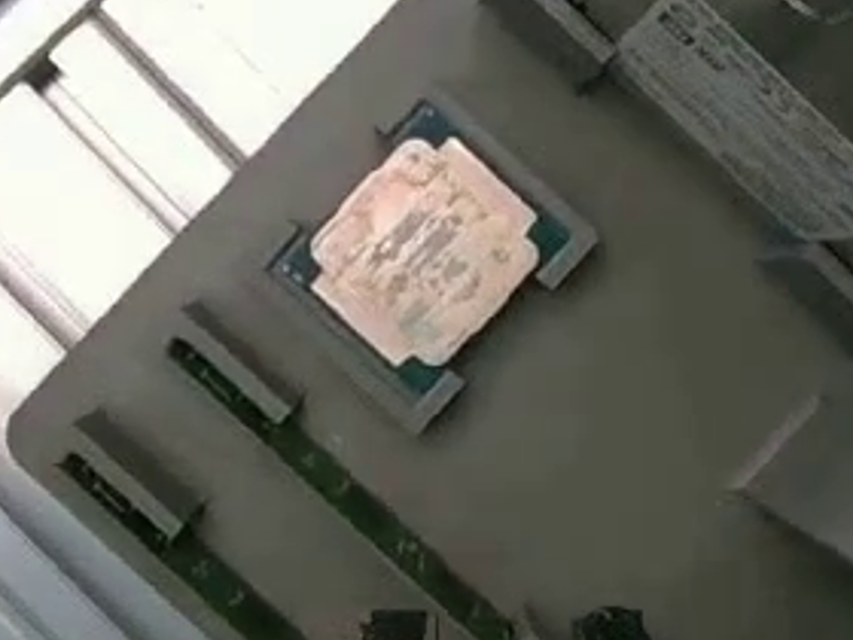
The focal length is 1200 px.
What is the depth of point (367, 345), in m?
0.286
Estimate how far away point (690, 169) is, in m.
0.296
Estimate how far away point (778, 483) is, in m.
0.280
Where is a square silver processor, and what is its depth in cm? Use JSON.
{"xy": [424, 251], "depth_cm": 28.1}
